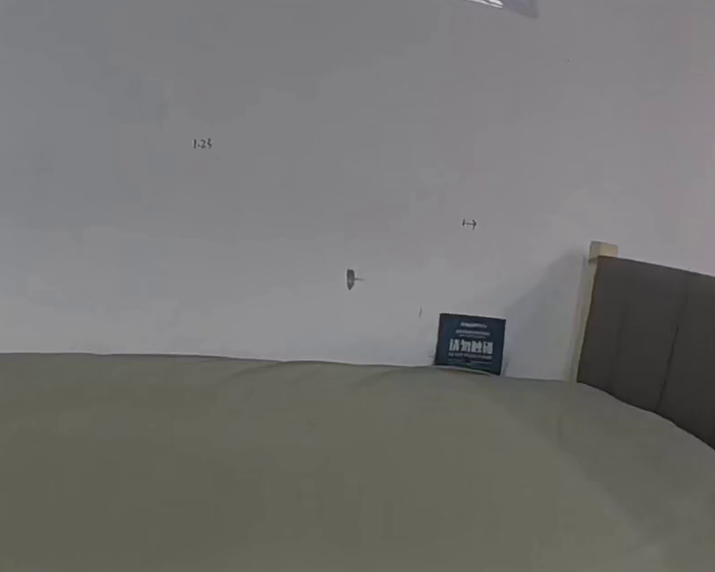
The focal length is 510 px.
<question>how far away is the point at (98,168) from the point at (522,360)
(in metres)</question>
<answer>1.088 m or so.</answer>
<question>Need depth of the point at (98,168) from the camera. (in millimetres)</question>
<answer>It's about 1024 mm away.</answer>
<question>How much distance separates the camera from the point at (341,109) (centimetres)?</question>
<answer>It's roughly 112.2 cm from the lens.</answer>
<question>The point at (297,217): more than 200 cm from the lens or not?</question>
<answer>no</answer>
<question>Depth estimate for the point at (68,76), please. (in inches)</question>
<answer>About 38.9 in.</answer>
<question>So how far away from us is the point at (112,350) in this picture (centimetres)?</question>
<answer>It's about 105.9 cm away.</answer>
